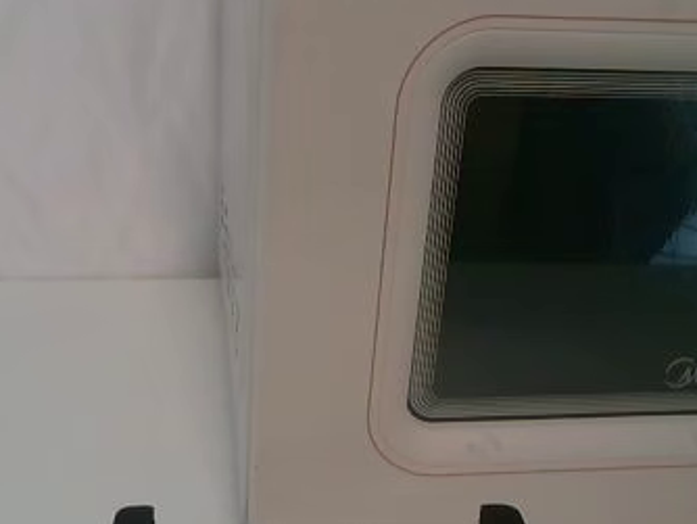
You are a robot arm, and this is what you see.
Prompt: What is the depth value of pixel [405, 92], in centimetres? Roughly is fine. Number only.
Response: 24

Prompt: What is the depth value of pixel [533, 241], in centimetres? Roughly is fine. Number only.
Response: 28

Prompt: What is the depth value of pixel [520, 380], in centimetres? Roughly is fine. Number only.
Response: 30

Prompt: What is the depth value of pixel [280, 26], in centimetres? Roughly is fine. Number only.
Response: 23

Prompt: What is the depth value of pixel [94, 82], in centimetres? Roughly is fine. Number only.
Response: 50

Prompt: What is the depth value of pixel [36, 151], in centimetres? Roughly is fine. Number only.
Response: 51

